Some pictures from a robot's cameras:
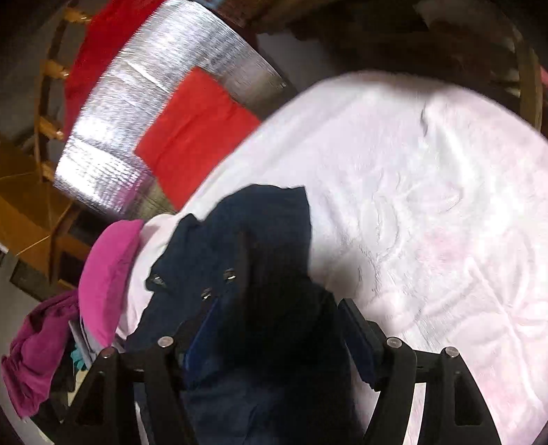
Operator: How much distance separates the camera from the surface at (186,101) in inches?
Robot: 23.7 in
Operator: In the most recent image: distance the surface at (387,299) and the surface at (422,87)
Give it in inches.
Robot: 11.9 in
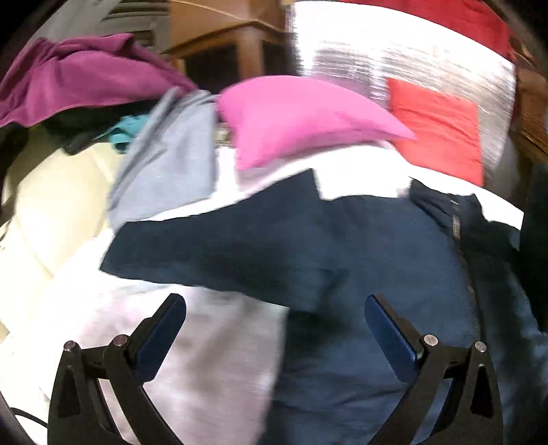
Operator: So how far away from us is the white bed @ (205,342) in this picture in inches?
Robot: 7.8 in
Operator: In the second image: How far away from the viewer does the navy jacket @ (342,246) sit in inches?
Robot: 10.2 in
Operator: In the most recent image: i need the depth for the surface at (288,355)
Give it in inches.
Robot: 7.1 in
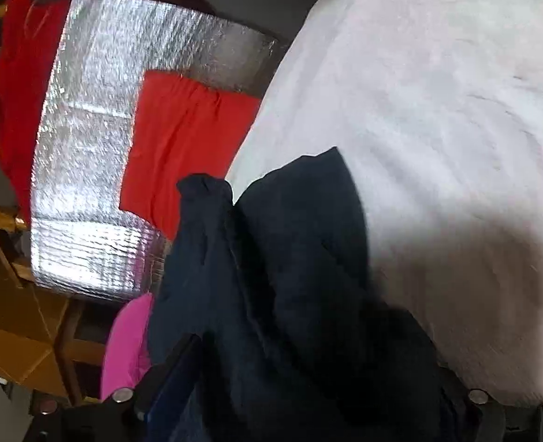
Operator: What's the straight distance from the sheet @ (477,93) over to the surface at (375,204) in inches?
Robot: 3.3 in
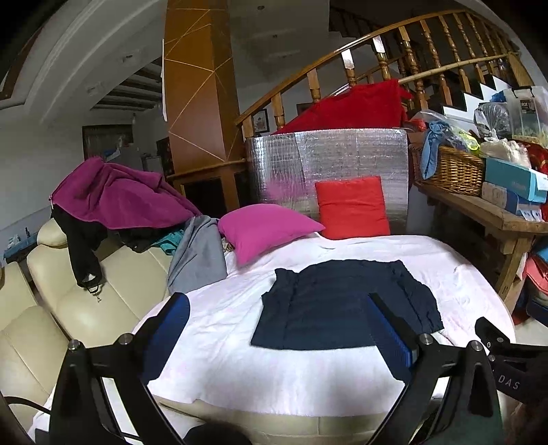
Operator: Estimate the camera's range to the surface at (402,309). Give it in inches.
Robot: 17.3 in
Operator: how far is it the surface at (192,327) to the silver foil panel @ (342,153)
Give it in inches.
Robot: 46.3 in
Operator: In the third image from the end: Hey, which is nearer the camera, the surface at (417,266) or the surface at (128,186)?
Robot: The surface at (417,266)
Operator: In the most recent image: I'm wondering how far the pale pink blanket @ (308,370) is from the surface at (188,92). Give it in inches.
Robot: 56.6 in
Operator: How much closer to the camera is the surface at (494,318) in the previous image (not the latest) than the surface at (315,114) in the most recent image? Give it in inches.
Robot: 40.9 in
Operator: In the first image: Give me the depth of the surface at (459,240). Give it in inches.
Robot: 4.6 in
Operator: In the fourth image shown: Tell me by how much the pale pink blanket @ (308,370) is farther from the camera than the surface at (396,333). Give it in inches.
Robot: 13.0 in
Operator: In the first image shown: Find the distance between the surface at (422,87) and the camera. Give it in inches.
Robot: 8.3 in
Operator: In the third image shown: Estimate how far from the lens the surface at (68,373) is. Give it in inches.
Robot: 29.3 in
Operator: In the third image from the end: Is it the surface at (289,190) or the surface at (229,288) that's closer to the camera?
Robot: The surface at (229,288)
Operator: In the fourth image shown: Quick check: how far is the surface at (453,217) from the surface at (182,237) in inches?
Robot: 62.2 in
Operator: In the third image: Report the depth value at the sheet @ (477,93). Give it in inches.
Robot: 3.9 in
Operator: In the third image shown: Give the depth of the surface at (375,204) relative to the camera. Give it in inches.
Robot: 6.0 in
